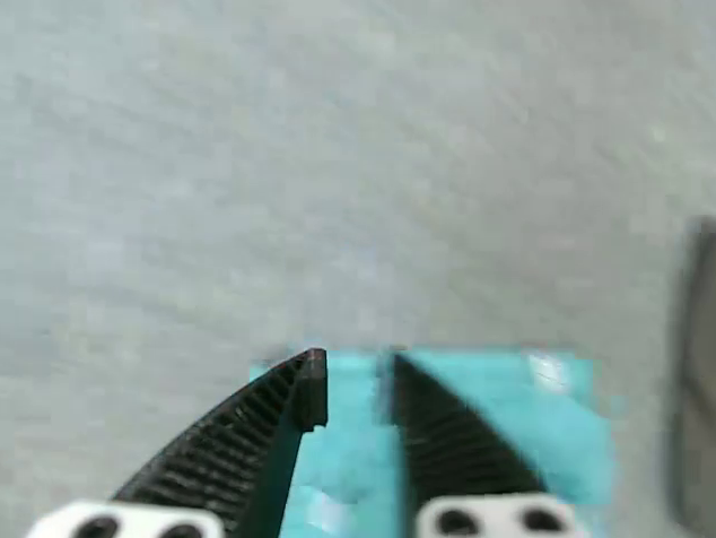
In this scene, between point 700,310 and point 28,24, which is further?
point 700,310

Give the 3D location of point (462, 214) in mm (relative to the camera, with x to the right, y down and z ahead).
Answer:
(52, -27, 256)

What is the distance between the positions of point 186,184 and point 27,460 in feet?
0.47

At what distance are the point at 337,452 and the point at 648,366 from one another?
0.17 meters

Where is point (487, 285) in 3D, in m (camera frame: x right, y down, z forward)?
(0.065, 0.008, 0.260)

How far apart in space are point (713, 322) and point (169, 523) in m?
0.29

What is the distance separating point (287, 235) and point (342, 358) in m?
0.07

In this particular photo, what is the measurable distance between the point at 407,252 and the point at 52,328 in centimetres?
16.6

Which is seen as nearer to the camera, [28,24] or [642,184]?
[28,24]

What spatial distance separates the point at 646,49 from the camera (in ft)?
0.88

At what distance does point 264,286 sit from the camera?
24.1 centimetres

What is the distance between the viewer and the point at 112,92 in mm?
224

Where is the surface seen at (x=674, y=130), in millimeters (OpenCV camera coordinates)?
(166, -73, 274)

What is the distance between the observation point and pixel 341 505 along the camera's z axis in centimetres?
25.0

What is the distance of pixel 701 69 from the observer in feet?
0.90

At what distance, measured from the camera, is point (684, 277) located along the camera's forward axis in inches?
11.01

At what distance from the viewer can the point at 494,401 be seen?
0.26 metres

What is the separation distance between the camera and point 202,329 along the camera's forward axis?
238 mm

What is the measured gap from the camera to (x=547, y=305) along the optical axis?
0.27 meters

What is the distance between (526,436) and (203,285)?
177 mm
